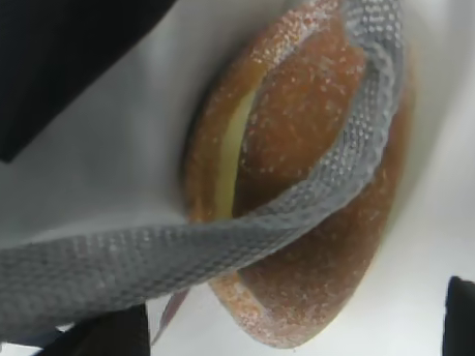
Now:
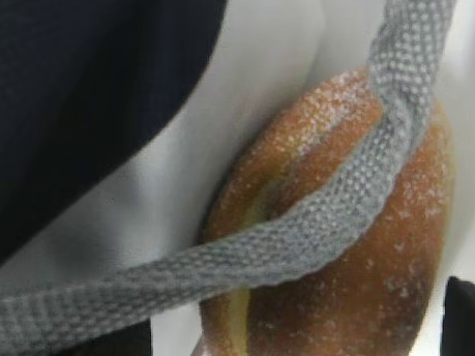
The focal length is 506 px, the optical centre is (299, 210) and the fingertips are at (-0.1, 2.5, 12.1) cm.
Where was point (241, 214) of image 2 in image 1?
[226, 120]
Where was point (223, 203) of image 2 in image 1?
[207, 111]
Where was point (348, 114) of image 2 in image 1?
[318, 27]
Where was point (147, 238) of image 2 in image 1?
[148, 134]
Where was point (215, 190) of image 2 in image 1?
[200, 100]
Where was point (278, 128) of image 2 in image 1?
[255, 45]
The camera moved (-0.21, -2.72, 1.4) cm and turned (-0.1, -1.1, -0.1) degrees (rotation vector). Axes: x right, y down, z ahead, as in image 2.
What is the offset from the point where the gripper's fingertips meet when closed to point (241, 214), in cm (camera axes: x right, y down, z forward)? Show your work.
In image 1: (226, 120)
Lens distortion: small
Corrected for the turn = (226, 120) rotated by (0.1, 1.1, 0.1) degrees = (236, 119)
Parallax in y = 119 - 214 = -95 px
Pixels from centre = 119 - 210 = -91 px
Depth = (focal length × move down - pixels from centre × move ahead) / parallax = (506 × (-2.72) - (-91) × 1.4) / (-95) = (-1376.32 - (-127.4)) / (-95) = -1248.92 / (-95) = 13.1 cm
Right of the camera = (x - centre x) × depth / focal length = (241 - 299) × 13.1 / 506 = -1.5 cm
Down from the camera = (y - centre y) × depth / focal length = (214 - 210) × 13.1 / 506 = 0.1 cm
From the fingertips = (right, down, depth) - fingertips = (-1.5, 0.1, 13.1) - (-0.1, 2.5, 12.1) = (-1.4, -2.4, 1.0) cm
Would the fingertips close on that exact spot? no
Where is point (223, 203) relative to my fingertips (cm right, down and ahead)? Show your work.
In image 1: (207, 111)
Lens distortion: small
Corrected for the turn = (207, 111) rotated by (0.1, 1.1, 0.1) degrees = (217, 110)
Parallax in y = 110 - 203 = -93 px
Pixels from centre = 110 - 210 = -100 px
Depth = (focal length × move down - pixels from centre × move ahead) / parallax = (506 × (-2.72) - (-100) × 1.4) / (-93) = (-1376.32 - (-140)) / (-93) = -1236.32 / (-93) = 13.3 cm
Right of the camera = (x - centre x) × depth / focal length = (223 - 299) × 13.3 / 506 = -2.0 cm
Down from the camera = (y - centre y) × depth / focal length = (203 - 210) × 13.3 / 506 = -0.2 cm
From the fingertips = (right, down, depth) - fingertips = (-2.0, -0.2, 13.3) - (-0.1, 2.5, 12.1) = (-1.9, -2.7, 1.2) cm
Would the fingertips close on that exact spot? no
